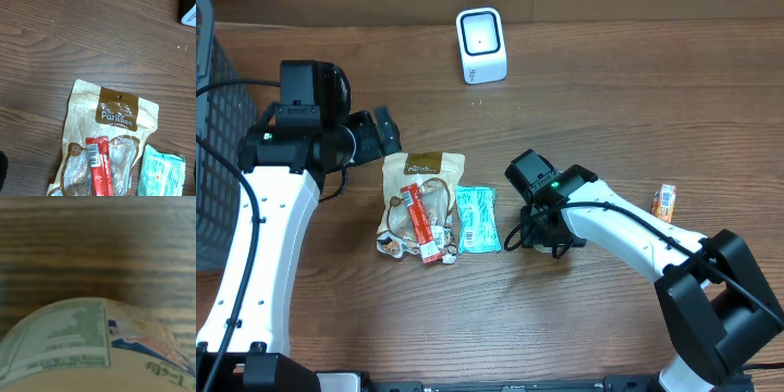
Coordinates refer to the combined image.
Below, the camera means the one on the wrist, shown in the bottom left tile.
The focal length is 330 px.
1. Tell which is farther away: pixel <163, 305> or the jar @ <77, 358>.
Pixel <163, 305> is farther.
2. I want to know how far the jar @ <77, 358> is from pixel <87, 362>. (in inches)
That's roughly 0.1 in.
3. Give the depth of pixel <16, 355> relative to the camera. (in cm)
About 7.6 cm.
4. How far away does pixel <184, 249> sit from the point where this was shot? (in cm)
Around 10.3 cm.
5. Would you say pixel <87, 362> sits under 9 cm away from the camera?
Yes.
